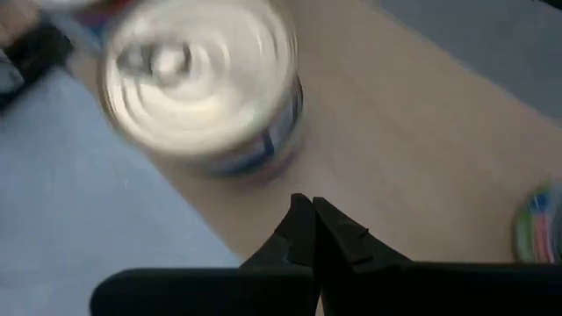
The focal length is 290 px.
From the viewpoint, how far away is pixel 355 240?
6.9cm

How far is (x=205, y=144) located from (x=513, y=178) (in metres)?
0.174

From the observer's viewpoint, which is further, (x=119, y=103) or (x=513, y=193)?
(x=513, y=193)

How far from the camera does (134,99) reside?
11.1cm

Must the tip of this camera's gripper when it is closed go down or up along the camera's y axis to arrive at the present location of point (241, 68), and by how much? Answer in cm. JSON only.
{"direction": "up", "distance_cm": 5.3}

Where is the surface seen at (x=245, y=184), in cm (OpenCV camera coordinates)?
(-2.4, 1.6, 18.0)

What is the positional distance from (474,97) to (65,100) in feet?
1.617

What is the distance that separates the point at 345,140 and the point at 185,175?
107 millimetres

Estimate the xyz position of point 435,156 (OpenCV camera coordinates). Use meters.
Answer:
(0.093, -0.002, 0.172)

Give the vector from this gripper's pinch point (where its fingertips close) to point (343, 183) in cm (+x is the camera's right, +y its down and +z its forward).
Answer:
(2.7, -0.3, 6.6)

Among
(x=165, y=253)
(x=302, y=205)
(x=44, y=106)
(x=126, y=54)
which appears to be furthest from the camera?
(x=44, y=106)

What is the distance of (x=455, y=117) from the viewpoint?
0.176 m

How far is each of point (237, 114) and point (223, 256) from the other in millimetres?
256

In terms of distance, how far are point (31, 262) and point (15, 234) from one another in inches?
1.81

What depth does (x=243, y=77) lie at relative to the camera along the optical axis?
106mm

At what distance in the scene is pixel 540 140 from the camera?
0.166 meters

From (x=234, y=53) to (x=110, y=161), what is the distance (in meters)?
0.336

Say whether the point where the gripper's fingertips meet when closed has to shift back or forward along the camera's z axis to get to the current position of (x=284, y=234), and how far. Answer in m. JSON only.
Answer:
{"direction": "back", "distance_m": 0.037}

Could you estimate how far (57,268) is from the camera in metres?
0.338

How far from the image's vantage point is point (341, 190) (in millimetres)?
174

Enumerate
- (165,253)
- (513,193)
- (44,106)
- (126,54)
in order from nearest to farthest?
(126,54), (513,193), (165,253), (44,106)

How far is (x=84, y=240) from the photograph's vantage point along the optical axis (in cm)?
34.3

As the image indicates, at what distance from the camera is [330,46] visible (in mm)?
201

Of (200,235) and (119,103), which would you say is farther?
(200,235)

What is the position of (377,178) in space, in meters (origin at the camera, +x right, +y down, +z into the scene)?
(0.058, 0.012, 0.173)

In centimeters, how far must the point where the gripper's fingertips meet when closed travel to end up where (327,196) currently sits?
6.7
